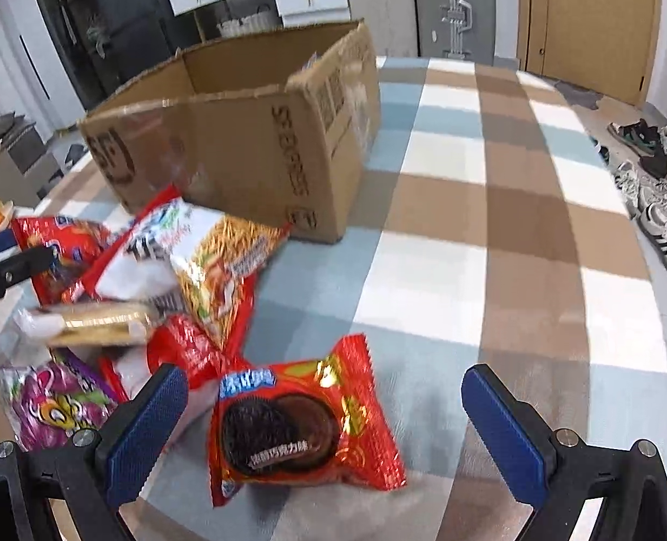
Operator: Please report the distance between the lens and the spot at (398, 85).
a. 39.6 centimetres
b. 21.6 centimetres
Robot: a
Operator: Please report the distance between the lens and the spot at (137, 141).
a. 28.0 centimetres
b. 40.9 centimetres
c. 19.2 centimetres
d. 13.1 centimetres
Robot: c
Operator: Please report the distance between the lens and the spot at (525, 59).
a. 188.3 centimetres
b. 94.2 centimetres
Robot: a
Operator: Please report the distance between the lens and the spot at (529, 422).
a. 11.3 centimetres
b. 4.4 centimetres
c. 7.0 centimetres
Robot: c
Operator: Please report the distance between the lens and the spot at (553, 224).
a. 21.4 centimetres
b. 11.9 centimetres
Robot: a
Operator: Please report the distance between the lens and the spot at (64, 389).
a. 26.9 centimetres
b. 12.5 centimetres
c. 57.7 centimetres
d. 5.8 centimetres
Robot: b
Operator: What distance is the spot at (120, 394) from the camera at?
a. 14.6 centimetres
b. 7.1 centimetres
Robot: a
